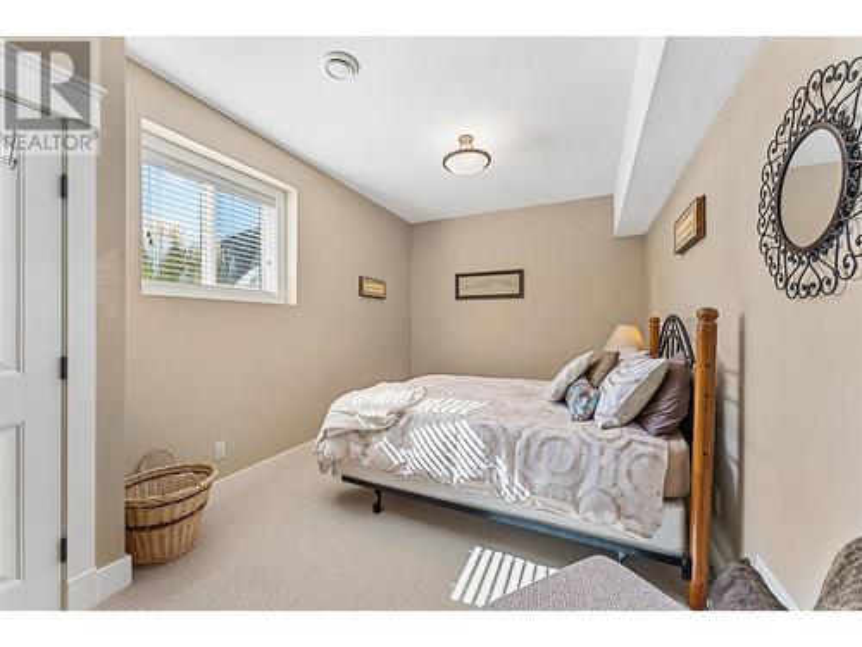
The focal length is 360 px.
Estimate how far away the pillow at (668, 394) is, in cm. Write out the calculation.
Edges: (690, 365), (651, 435)
Real span: about 37.8 cm
Span in pixels = sqrt((690 - 651)^2 + (435 - 365)^2) = 80 px
Depth = focal length * real span / span in pixels = 360 * 37.8 / 80 = 170.1 cm
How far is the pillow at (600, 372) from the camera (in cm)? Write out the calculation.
Edges: (618, 351), (590, 385)
Real span: about 27.5 cm
Span in pixels = sqrt((618 - 590)^2 + (385 - 351)^2) = 44 px
Depth = focal length * real span / span in pixels = 360 * 27.5 / 44 = 225.0 cm
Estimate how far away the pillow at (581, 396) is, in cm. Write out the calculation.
Edges: (583, 376), (583, 421)
Real span: about 25.0 cm
Span in pixels = 421 - 376 = 45 px
Depth = focal length * real span / span in pixels = 360 * 25.0 / 45 = 200.0 cm
